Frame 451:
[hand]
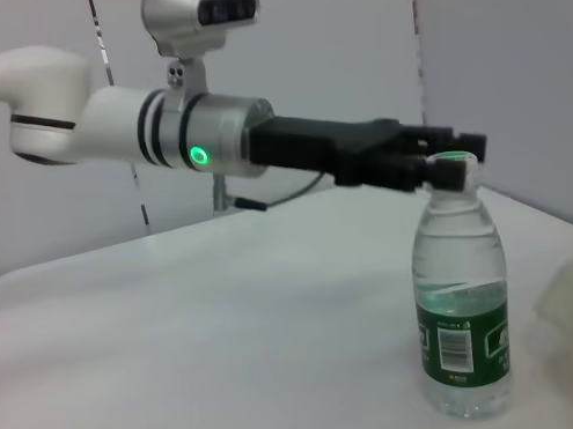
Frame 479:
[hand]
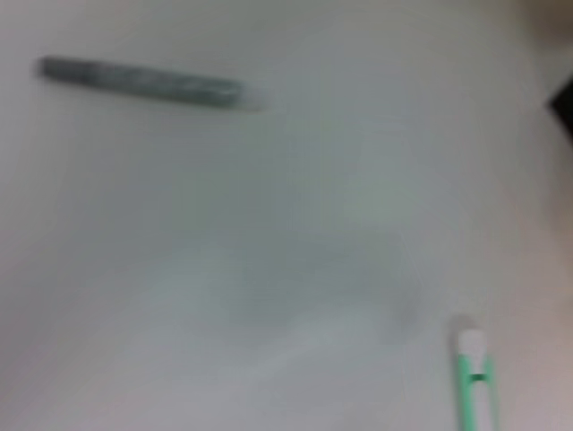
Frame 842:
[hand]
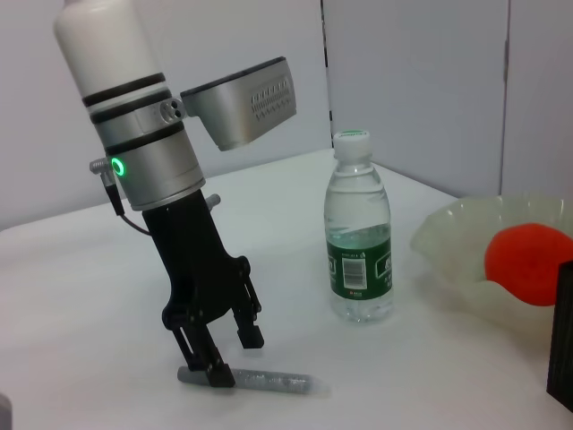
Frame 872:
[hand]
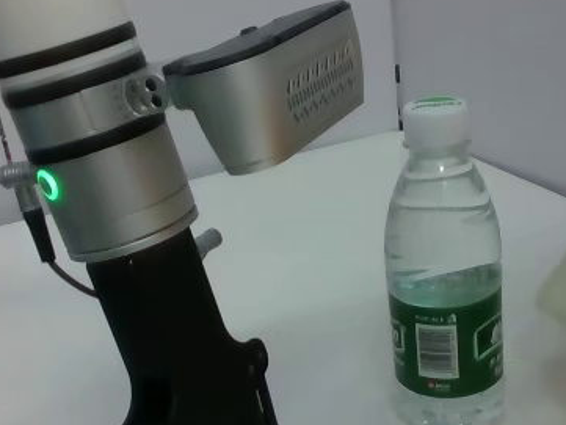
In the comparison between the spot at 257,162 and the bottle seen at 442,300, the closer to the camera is the spot at 257,162.
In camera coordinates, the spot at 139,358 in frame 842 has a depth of 50.1 cm.
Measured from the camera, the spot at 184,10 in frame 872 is 91.1 cm away.
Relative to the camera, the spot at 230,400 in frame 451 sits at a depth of 53.8 cm.
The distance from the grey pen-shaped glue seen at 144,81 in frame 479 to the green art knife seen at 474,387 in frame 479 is 23.8 cm.
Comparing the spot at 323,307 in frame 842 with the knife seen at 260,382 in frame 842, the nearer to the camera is the knife seen at 260,382 in frame 842.
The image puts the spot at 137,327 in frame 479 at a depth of 27.7 cm.
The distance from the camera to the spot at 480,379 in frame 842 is 43.0 cm.
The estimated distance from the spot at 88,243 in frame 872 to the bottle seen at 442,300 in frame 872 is 18.6 cm.
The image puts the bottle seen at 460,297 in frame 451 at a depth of 44.1 cm.
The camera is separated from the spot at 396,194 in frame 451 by 90.6 cm.
